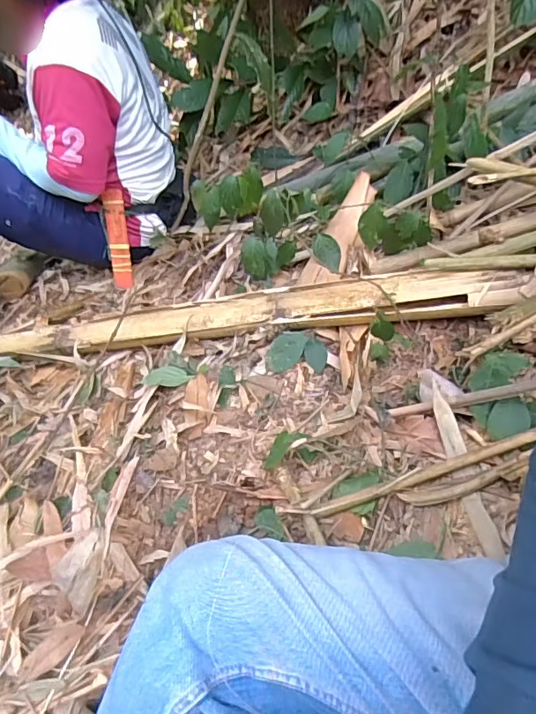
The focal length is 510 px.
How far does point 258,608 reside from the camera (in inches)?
18.04

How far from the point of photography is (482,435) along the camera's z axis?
2.121 feet

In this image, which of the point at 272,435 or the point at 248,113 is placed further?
the point at 248,113

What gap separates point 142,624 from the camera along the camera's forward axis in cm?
49.0

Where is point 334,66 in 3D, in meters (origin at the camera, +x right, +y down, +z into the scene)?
(0.181, -0.790, 1.387)

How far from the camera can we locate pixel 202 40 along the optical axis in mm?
1417

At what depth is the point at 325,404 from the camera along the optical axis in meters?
0.754

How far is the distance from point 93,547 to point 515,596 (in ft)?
1.229

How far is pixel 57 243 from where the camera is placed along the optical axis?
123.5 centimetres

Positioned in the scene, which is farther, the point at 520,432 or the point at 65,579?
the point at 520,432

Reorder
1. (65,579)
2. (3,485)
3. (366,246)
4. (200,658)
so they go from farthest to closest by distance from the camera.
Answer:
(366,246), (3,485), (65,579), (200,658)

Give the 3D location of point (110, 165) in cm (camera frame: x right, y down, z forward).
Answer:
(-35.8, -43.6, 116.0)

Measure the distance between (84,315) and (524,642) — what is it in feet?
3.390

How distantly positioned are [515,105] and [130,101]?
0.803 meters

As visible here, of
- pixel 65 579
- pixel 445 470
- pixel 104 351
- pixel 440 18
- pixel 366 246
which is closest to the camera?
pixel 65 579

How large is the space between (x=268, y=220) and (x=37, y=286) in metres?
0.897

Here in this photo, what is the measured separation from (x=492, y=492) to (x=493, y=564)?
141mm

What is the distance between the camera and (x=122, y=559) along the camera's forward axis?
2.150 feet

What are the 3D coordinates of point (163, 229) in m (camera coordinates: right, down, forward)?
(-0.261, -0.319, 1.276)

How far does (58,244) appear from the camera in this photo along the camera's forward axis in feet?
4.058

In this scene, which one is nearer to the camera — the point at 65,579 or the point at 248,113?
the point at 65,579

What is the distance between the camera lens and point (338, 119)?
1395 mm

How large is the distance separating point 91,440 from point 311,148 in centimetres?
98.3
